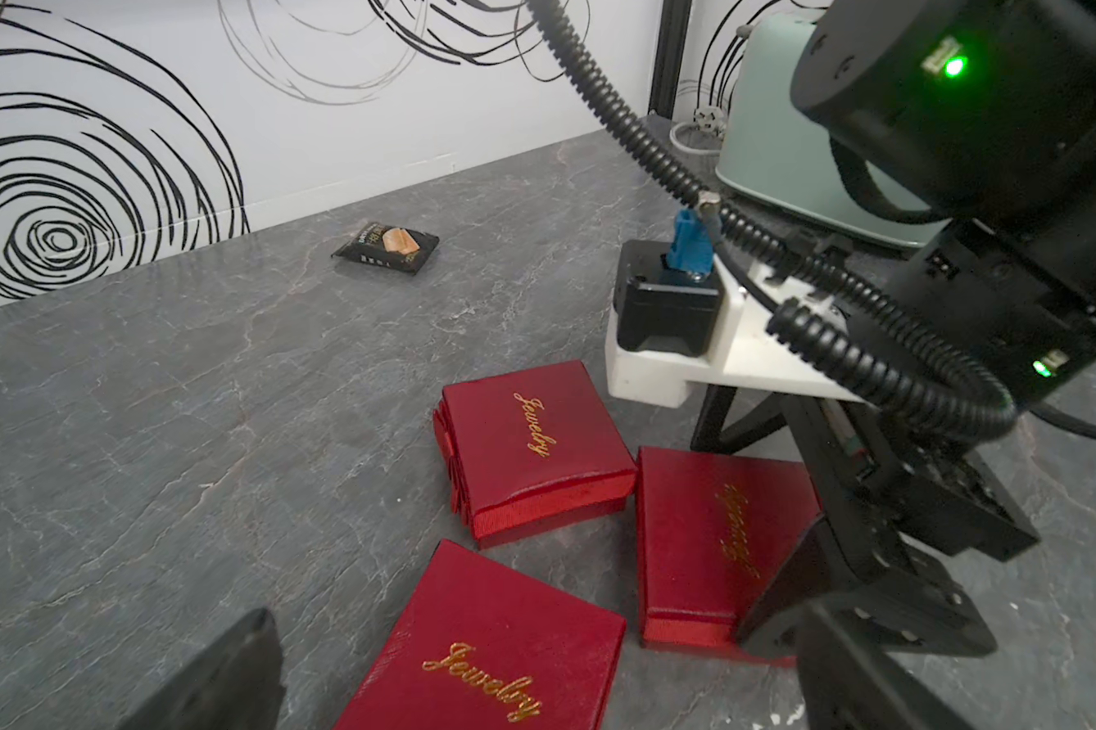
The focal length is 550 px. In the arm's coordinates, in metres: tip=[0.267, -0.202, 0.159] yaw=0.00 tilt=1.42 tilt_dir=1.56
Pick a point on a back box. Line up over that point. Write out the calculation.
Back box: at (536, 450)
Where the gripper would land: below the image
Offset right in the image ≈ 0.005 m
Offset up in the image ≈ 0.144 m
Image right, in the arm's axes = (cos(yaw), sin(yaw)) = (cos(0.00), sin(0.00)) = (1.000, 0.000)
Image up, in the arm's axes = (-sin(yaw), cos(yaw)) = (0.000, 1.000)
Move = offset right · image right + offset up · image up = 0.005 · (1.000, 0.000) + 0.144 · (0.000, 1.000) = (0.005, 0.144) m
Target = tip + move = (0.267, -0.202) + (0.005, 0.144) = (0.272, -0.058) m
Length of the move = √(0.005² + 0.144²) = 0.144 m
Lined up before the move (within 0.02 m)? 0.144 ≥ 0.02, so no
